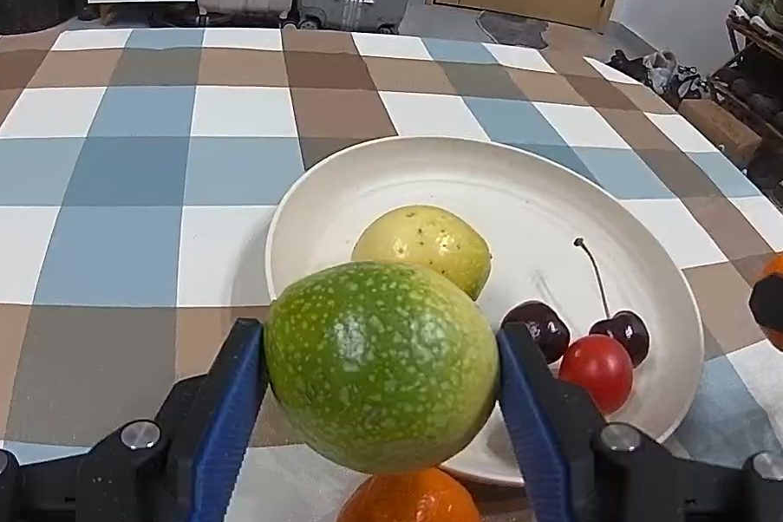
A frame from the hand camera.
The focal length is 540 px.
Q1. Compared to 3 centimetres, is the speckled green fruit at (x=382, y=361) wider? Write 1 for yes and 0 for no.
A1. 1

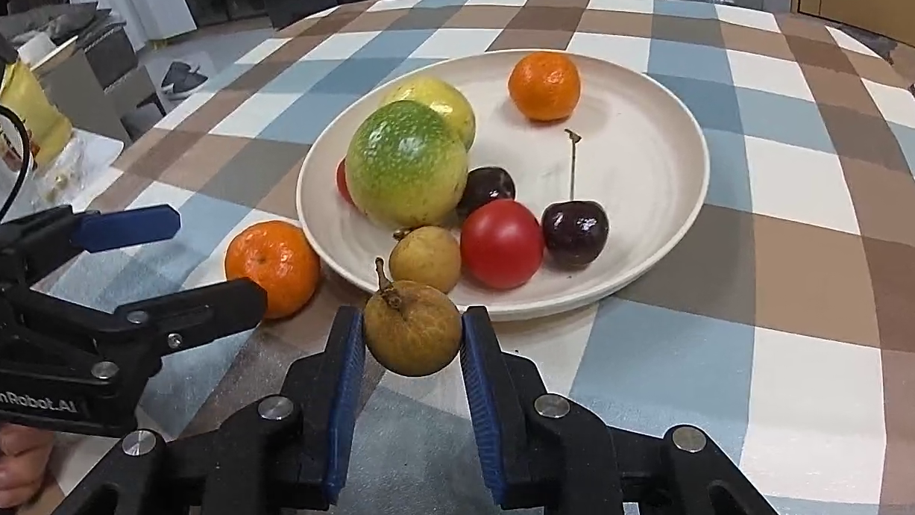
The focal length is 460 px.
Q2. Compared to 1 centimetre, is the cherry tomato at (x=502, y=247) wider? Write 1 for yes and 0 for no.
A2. 1

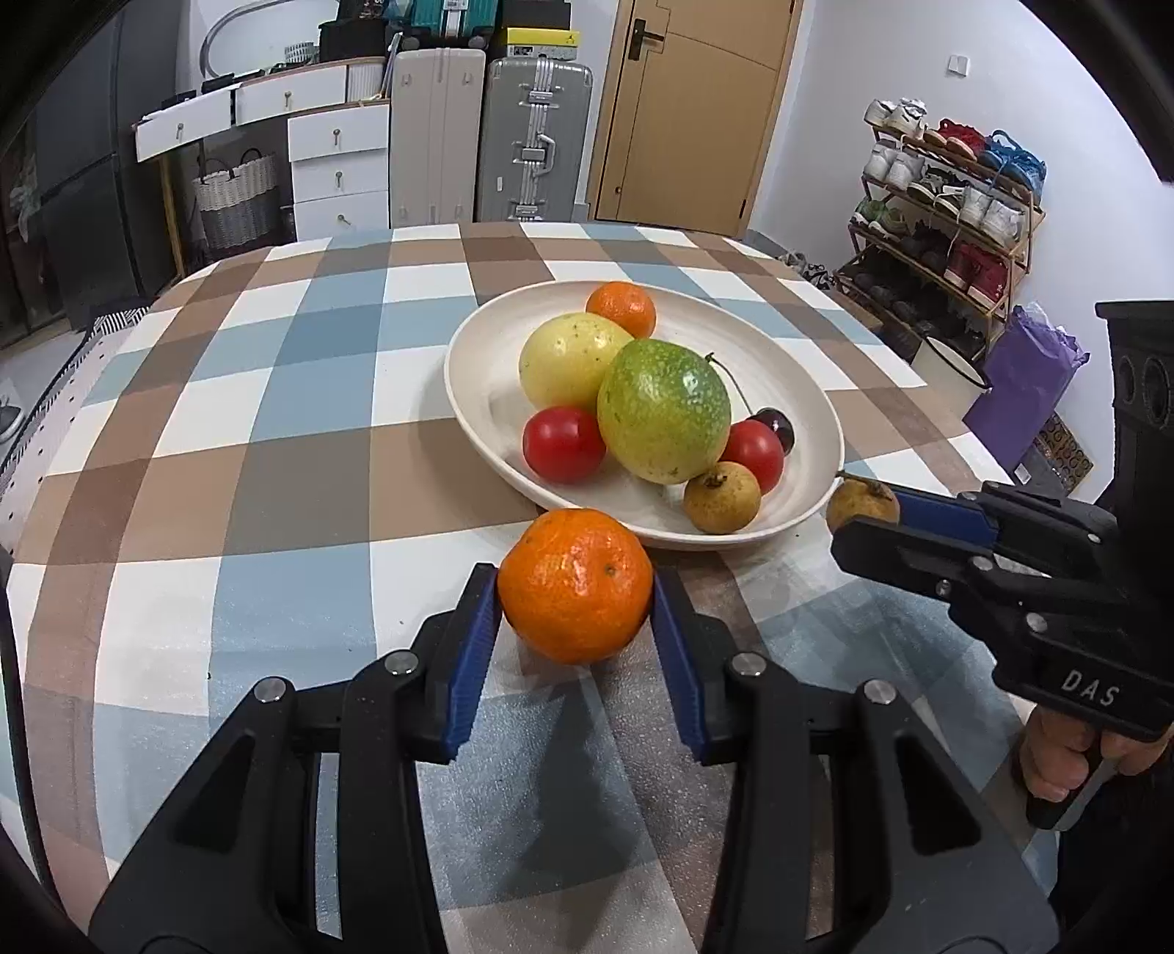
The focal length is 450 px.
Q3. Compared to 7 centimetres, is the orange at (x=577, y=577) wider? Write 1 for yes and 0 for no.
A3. 0

